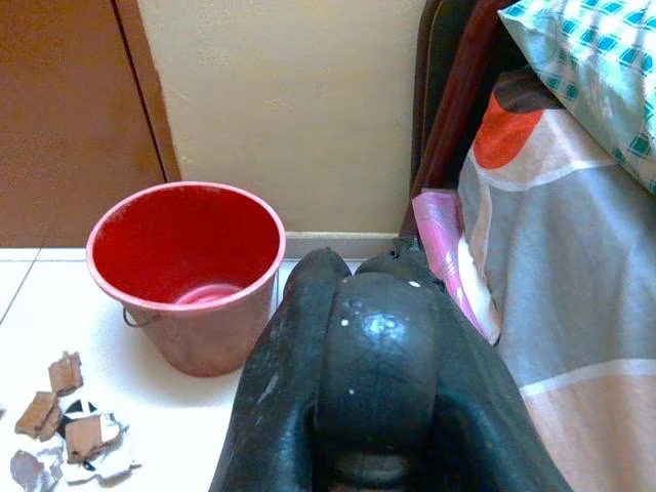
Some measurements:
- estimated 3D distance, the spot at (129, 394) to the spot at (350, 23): 74 centimeters
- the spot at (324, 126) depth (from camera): 75 centimeters
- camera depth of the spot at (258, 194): 87 centimeters
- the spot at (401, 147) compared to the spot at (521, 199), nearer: The spot at (521, 199)
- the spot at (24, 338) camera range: 82 centimeters
